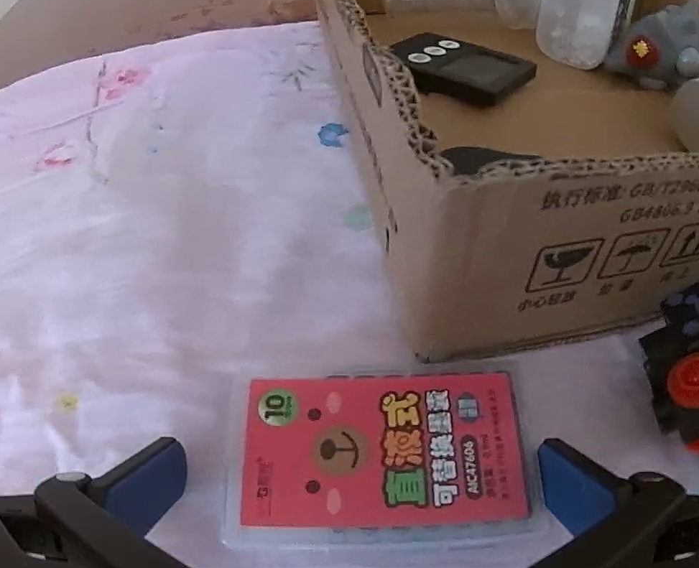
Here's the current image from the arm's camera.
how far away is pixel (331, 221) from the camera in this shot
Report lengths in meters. Around 0.206 meters.
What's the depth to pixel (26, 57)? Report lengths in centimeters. It's about 34.9 centimeters away.
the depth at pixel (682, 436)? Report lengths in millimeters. Roughly 128 millimeters.
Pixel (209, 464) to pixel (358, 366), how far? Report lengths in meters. About 0.055 meters, straight-line.
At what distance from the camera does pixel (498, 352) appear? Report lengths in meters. Pixel (498, 352) sits about 0.164 meters away.
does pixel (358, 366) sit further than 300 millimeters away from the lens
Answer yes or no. No.
